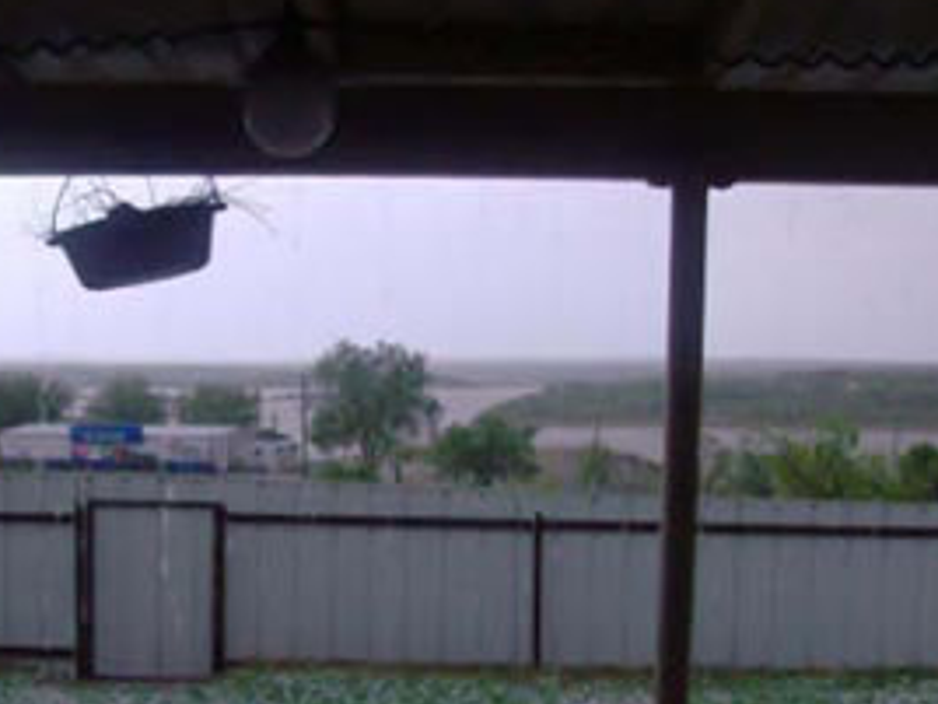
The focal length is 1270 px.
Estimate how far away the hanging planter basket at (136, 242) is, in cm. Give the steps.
Opposite edges: (45, 236), (213, 237)
True span ≈ 31.3 cm
Span in pixels = √((213 − 45)² + (237 − 236)²) = 168 px
Depth = focal length × true span / span in pixels = 1270 × 31.3 / 168 = 236.6 cm
